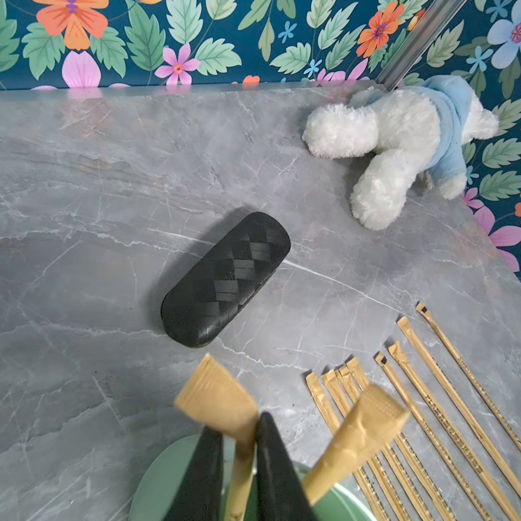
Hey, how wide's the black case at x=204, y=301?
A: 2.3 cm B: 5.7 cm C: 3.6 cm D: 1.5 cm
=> B
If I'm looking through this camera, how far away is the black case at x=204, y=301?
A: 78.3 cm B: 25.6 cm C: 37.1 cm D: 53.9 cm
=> B
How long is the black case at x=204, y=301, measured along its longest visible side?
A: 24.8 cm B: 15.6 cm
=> B
